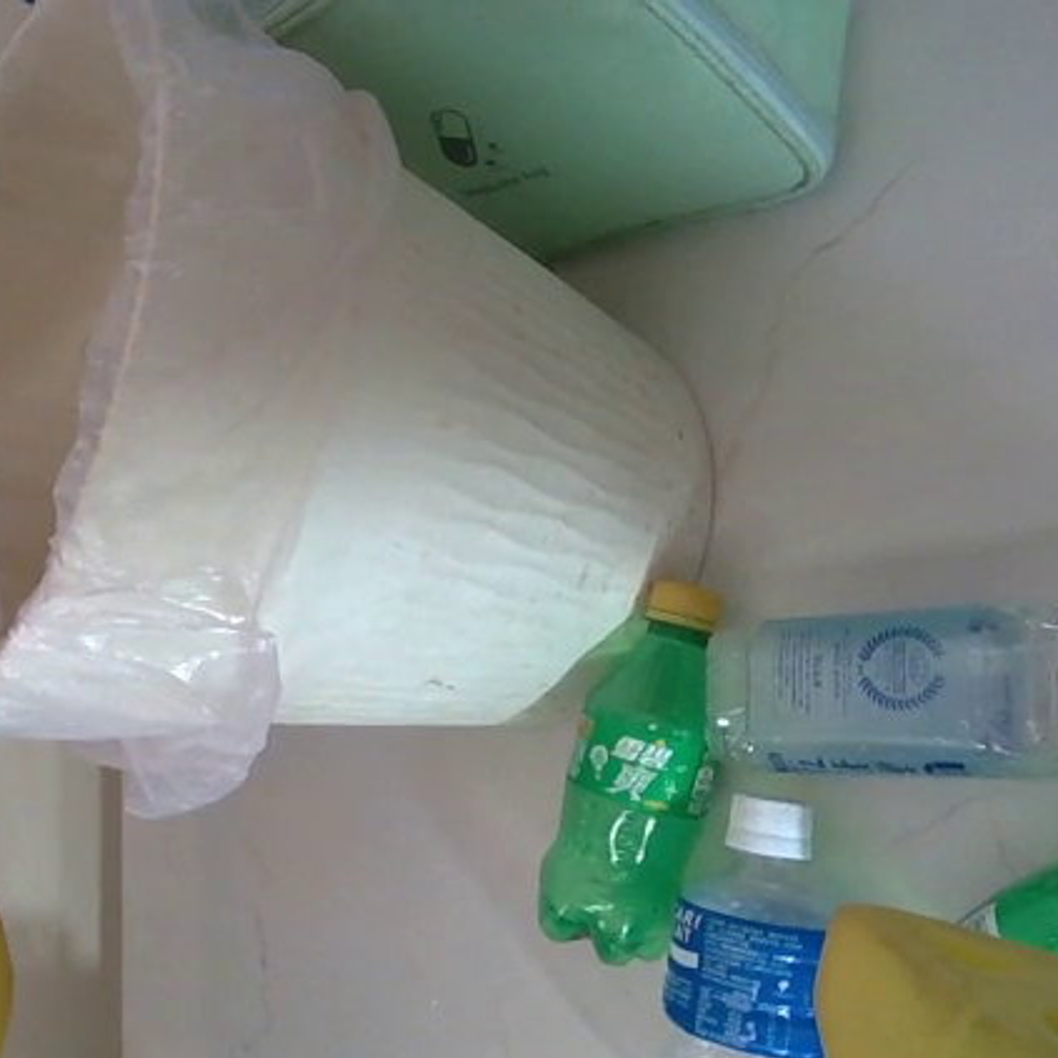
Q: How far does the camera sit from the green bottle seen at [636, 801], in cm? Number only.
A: 40
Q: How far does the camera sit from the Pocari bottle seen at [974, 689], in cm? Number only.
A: 31
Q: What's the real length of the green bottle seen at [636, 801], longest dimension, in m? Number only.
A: 0.15
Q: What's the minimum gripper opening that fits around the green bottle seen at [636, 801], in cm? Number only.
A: 6
